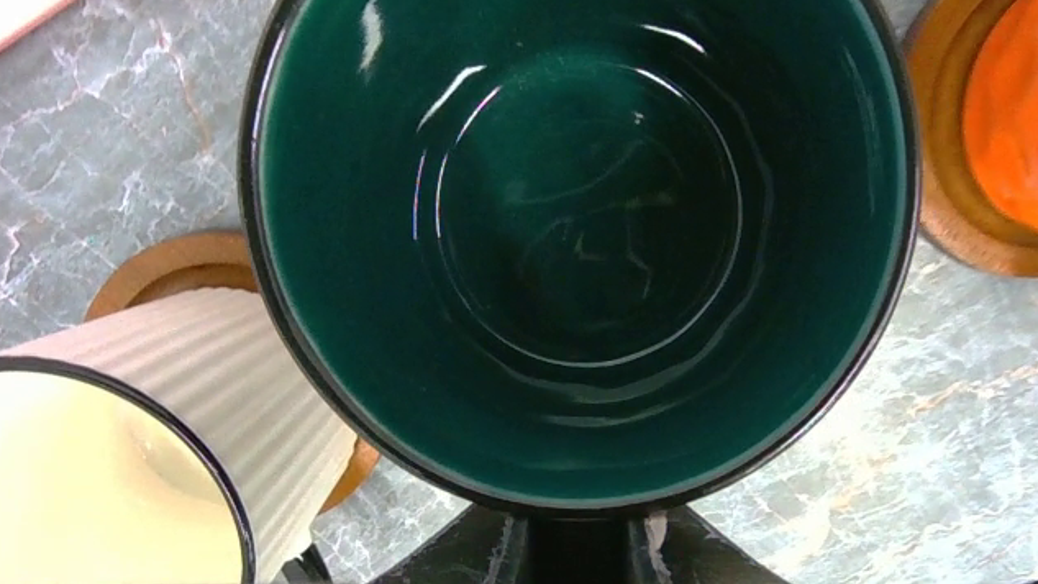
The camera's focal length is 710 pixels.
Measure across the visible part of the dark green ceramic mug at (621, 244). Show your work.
Real span: about 8.2 cm
Edge pixels: (253, 244), (909, 244)
Span in pixels = 909 - 253 = 656 px
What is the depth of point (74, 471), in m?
0.21
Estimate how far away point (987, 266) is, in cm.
23.9
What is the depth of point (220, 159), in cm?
23.6
